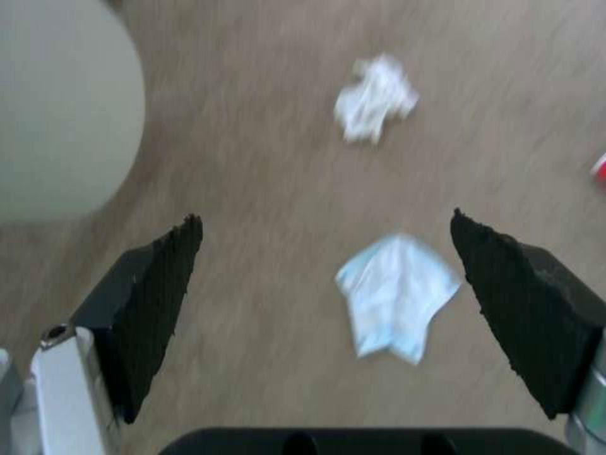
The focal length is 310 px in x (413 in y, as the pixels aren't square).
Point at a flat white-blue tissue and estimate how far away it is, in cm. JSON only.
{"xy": [398, 294], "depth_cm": 36.4}
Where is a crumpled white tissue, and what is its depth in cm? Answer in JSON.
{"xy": [376, 104], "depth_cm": 44.0}
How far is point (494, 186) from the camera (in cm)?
38.6
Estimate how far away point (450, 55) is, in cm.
45.3
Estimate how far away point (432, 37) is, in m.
0.47
